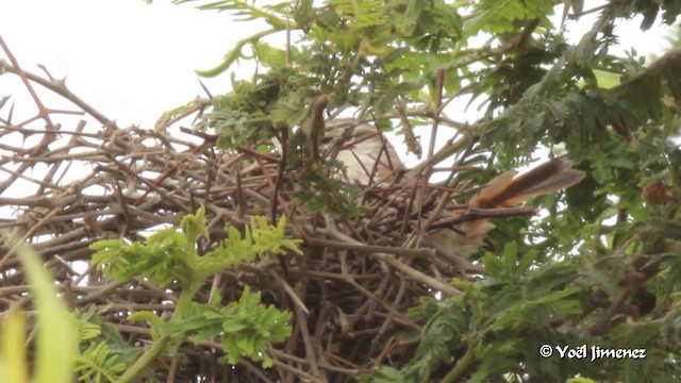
Give me the width of the bird at pixel (x=495, y=195), please.
(1) 10.0 cm
(2) 5.4 cm
(2)

The dry stick at pixel (x=397, y=264) width?
0.4 cm

Find the depth of the fern-like foliage at pixel (x=184, y=254).
(1) 214.4 cm
(2) 147.2 cm
(3) 69.4 cm
(4) 101.0 cm
(3)

Range to the dry stick at pixel (x=397, y=264)?
(1) 192.9 cm
(2) 124.3 cm
(3) 80.1 cm
(3)

